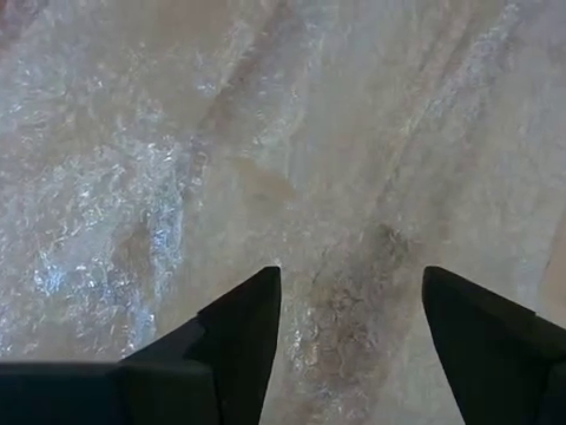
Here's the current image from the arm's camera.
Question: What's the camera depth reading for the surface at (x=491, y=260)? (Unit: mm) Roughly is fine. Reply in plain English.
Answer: Somewhere near 194 millimeters.

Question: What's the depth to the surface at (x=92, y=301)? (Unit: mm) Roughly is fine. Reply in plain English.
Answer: The surface at (x=92, y=301) sits about 170 millimeters away.

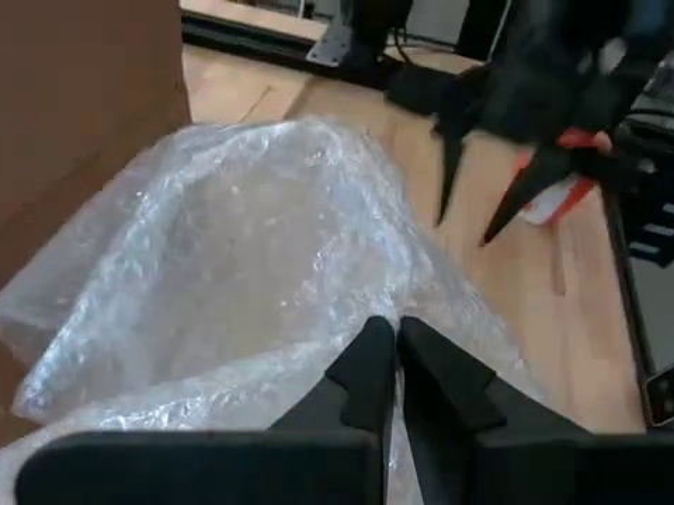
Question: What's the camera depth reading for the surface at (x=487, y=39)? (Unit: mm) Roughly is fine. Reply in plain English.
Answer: Somewhere near 971 millimeters.

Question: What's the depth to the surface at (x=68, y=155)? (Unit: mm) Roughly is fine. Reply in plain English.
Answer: The surface at (x=68, y=155) sits about 258 millimeters away.

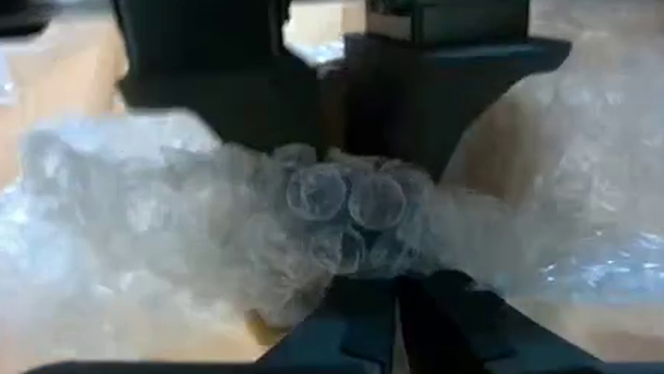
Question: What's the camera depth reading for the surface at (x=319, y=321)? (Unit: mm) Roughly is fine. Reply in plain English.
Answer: Somewhere near 68 millimeters.

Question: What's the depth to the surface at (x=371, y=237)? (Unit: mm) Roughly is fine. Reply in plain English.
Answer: The surface at (x=371, y=237) sits about 91 millimeters away.

